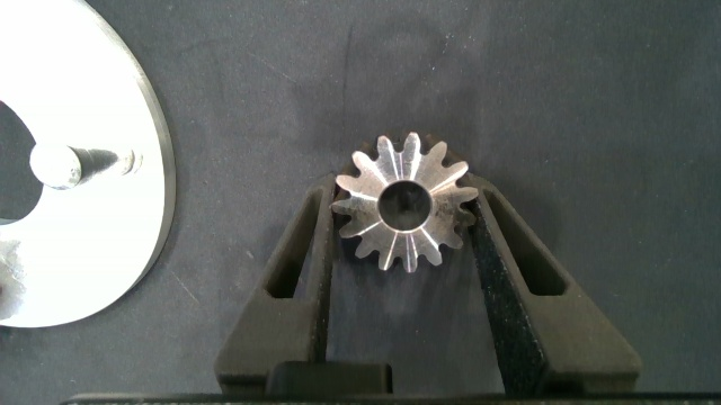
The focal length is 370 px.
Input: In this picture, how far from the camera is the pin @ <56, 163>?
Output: About 10.1 cm
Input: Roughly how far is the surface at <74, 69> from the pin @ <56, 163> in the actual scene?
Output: About 3.9 cm
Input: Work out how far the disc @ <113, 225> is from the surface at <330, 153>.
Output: About 8.6 cm
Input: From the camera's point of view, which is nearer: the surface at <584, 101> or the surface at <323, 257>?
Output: The surface at <323, 257>
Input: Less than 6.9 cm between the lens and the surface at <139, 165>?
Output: No
